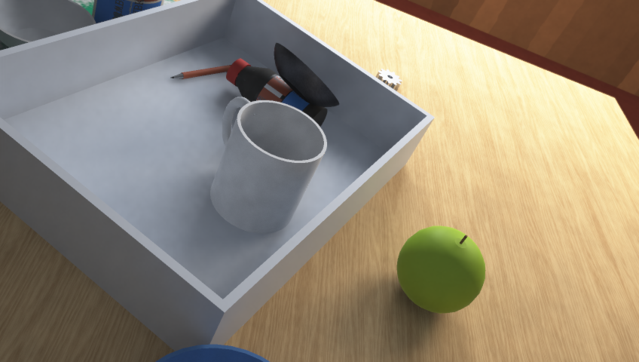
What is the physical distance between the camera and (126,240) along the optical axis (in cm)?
44.3

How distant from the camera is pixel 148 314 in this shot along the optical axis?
1.537 feet

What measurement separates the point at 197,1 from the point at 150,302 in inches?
15.52

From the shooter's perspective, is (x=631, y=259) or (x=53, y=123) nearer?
(x=53, y=123)

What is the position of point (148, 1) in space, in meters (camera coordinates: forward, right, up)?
(0.684, -0.187, 0.197)

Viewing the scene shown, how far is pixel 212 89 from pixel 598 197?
567mm

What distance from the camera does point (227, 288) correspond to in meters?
0.527

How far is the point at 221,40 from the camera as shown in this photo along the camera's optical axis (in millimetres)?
815

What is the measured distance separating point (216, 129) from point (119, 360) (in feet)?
0.969

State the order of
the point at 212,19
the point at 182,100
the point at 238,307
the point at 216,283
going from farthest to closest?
the point at 212,19 → the point at 182,100 → the point at 216,283 → the point at 238,307

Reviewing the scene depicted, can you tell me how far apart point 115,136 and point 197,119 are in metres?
0.098

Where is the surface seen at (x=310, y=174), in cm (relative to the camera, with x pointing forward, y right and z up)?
(56.2, -0.8, 0.6)

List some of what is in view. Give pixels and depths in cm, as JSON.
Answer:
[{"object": "mug", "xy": [260, 176], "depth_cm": 54.2}, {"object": "pen", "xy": [202, 72], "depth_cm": 73.4}]

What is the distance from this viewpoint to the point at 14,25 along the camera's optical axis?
670 millimetres

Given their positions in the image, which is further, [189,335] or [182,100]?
[182,100]

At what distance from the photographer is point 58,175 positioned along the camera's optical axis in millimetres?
453

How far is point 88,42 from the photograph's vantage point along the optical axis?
1.981 ft

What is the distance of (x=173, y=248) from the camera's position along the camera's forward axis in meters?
0.537
